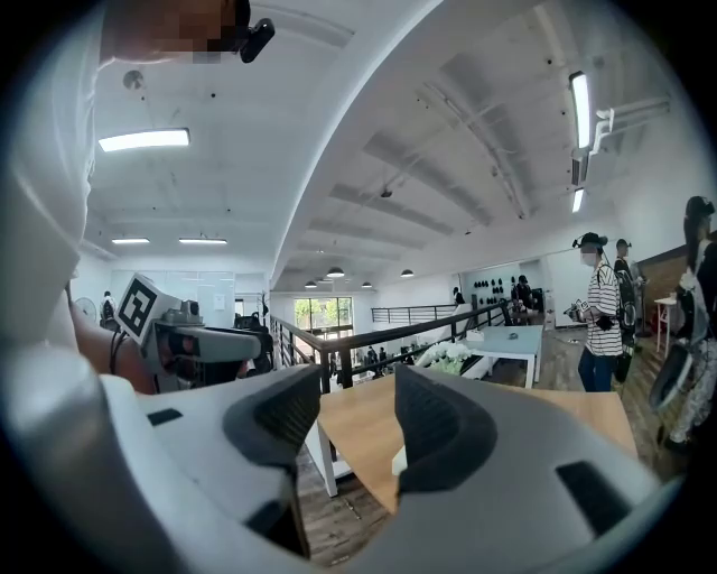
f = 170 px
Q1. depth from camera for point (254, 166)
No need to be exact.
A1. 8 ft.

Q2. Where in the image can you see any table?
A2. (359, 432)

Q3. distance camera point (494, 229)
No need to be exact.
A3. 15 ft.

